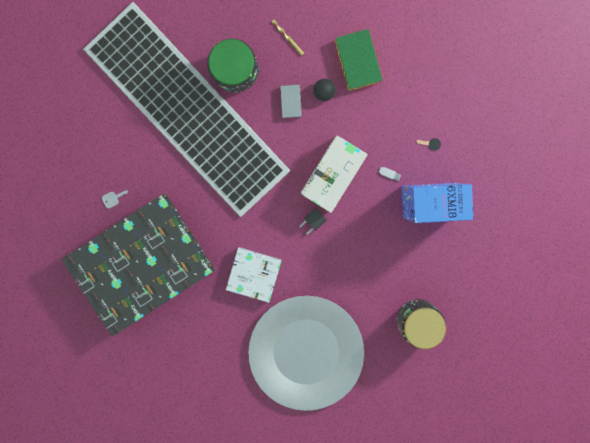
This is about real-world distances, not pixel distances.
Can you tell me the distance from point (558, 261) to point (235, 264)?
619 mm

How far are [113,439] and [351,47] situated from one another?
88.0 centimetres

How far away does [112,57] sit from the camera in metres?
1.779

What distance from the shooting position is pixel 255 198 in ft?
5.892

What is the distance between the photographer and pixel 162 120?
5.856 ft

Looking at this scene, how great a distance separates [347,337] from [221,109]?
0.496 meters

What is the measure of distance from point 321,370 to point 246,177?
39.8 centimetres

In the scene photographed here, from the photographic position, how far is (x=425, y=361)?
1.827 m

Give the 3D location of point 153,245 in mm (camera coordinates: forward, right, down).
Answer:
(1754, -263, 44)

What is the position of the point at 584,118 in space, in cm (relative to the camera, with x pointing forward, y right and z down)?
(180.1, 55.3, -19.6)

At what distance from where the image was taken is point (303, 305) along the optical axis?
5.931ft

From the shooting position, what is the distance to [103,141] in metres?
1.804

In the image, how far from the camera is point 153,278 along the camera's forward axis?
1757 mm

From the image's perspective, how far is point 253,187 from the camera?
1.792 metres
